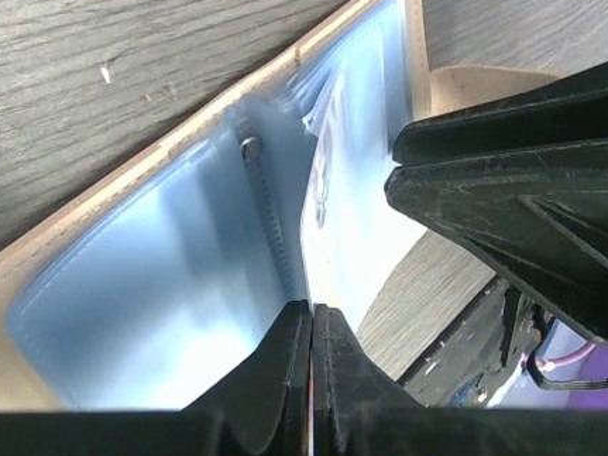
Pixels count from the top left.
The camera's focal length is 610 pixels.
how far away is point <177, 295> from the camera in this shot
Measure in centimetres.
~14.4 centimetres

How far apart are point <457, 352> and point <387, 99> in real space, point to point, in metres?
~0.191 metres

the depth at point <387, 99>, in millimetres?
~189 millimetres

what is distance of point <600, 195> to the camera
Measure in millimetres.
~155 millimetres

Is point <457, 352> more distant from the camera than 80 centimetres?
no

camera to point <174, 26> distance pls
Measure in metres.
~0.123 metres

